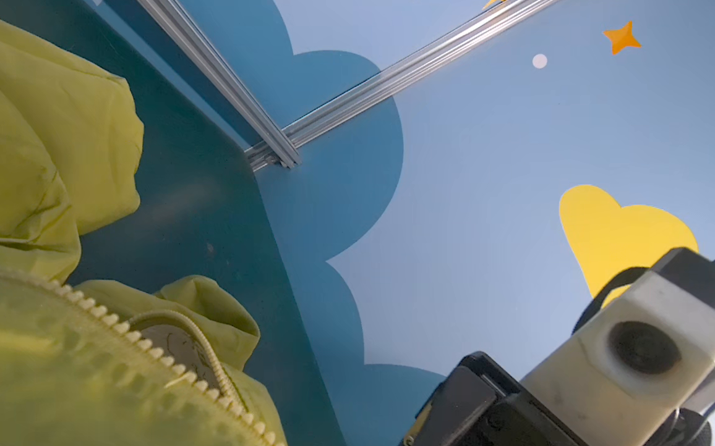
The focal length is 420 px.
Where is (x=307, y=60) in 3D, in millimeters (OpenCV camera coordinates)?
(-88, -246, 737)

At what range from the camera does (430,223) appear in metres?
0.820

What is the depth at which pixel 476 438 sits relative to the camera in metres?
0.185

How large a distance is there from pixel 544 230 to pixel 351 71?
44.2 centimetres

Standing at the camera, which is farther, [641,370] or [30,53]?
[30,53]

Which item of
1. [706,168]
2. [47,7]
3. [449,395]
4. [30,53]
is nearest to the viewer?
[449,395]

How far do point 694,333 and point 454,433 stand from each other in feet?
0.287

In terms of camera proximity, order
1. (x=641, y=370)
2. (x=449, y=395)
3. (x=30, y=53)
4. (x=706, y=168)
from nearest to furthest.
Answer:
(x=641, y=370) → (x=449, y=395) → (x=30, y=53) → (x=706, y=168)

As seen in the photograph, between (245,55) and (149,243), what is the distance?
0.370m

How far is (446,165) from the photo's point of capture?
835 mm

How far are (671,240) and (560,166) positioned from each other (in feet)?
0.696

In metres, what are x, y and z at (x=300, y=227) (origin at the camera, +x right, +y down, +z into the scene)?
(-0.121, 0.015, 0.859)

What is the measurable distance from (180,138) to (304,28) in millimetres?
250

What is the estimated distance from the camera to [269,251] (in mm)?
744

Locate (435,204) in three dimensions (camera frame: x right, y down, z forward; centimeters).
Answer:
(14.5, -2.4, 82.6)

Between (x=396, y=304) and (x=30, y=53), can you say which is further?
(x=396, y=304)

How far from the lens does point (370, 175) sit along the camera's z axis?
0.856 meters

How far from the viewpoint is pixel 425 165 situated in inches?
33.12

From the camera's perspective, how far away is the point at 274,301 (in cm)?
67.1

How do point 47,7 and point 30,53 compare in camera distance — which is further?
point 47,7

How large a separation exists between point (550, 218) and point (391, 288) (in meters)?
0.308

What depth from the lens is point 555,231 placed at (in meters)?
0.782

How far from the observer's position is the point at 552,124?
2.677 ft
